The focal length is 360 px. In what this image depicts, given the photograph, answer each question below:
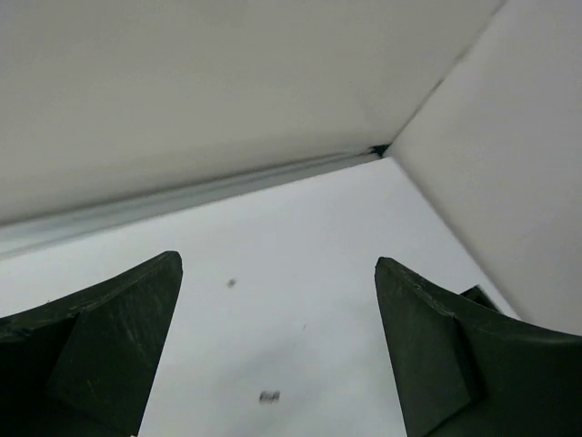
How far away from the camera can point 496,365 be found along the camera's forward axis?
0.201 feet

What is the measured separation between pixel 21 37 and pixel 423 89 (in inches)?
26.75

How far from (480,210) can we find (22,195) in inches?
32.09

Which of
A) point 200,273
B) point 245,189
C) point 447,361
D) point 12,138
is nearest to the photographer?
point 447,361

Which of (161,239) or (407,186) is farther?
(407,186)

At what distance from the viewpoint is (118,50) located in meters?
0.349

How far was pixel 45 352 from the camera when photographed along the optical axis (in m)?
0.069

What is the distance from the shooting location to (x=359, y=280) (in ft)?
2.063

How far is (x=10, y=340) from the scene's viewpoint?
2.37 inches

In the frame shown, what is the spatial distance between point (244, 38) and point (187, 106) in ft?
0.366

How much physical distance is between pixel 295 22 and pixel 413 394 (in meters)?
0.433

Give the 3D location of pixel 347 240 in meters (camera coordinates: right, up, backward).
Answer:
(0.106, -0.035, -0.668)

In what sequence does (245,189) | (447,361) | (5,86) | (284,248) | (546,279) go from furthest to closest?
1. (546,279)
2. (245,189)
3. (284,248)
4. (5,86)
5. (447,361)

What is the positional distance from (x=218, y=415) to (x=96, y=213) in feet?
1.071

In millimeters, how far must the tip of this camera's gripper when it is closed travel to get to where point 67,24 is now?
307

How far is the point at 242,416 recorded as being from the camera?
1.462 feet

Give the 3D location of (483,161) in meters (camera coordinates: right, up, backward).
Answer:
(0.399, 0.125, -0.737)

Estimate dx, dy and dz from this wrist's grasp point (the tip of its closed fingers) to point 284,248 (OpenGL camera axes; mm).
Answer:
(-6, -28, -458)

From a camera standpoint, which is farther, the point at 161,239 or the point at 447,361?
the point at 161,239

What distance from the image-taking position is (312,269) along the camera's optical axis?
605 millimetres

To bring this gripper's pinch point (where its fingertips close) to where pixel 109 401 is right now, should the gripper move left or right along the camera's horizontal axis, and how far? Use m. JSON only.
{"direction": "left", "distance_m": 0.042}

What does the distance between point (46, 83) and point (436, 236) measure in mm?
717

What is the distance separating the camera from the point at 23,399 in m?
0.065

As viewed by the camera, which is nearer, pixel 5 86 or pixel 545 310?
pixel 5 86

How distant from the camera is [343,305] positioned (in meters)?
0.589

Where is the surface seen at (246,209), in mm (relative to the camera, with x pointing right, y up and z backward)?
(-77, 21, -622)

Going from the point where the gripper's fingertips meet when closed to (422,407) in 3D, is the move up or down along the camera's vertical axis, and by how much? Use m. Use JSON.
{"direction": "down", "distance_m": 0.034}
